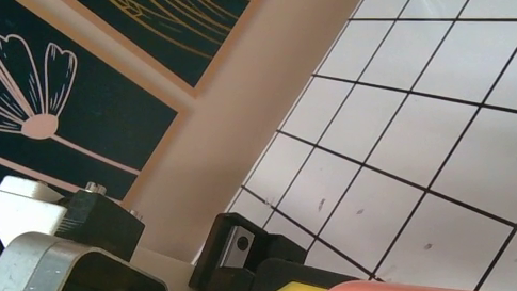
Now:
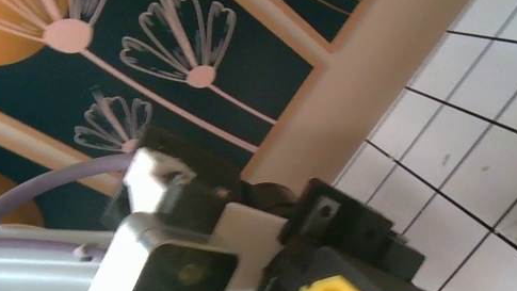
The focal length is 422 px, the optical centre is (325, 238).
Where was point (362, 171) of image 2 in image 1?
hidden
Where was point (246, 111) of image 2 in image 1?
[103, 162]
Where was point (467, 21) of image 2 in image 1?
[330, 65]
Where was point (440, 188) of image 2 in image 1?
[319, 234]
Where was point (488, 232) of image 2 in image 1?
[369, 279]
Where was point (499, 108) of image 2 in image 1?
[367, 150]
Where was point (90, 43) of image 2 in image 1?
out of view
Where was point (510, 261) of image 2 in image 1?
out of view
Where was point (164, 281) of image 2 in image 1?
moved
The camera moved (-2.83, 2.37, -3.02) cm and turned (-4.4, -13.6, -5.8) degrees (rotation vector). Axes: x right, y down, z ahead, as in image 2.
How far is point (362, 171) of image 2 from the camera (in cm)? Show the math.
Same point in image 1: hidden, so can't triangulate
Depth by eye ≈ 64.4 cm
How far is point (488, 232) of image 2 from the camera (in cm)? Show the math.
Same point in image 1: (369, 279)
Lens distortion: small
Without the rotation = (369, 279) rotated by (4.4, 13.6, 5.8) degrees = (471, 257)
Shift in y = 257 − 232 = 25 px
Pixels from centre = 257 − 238 = 19 px
Depth = (focal length × move down − pixels from centre × move ahead) / shift = (422 × 2.37 − 19 × (-3.02)) / 25 = (1000.14 − (-57.38)) / 25 = 1057.52 / 25 = 42.3 cm
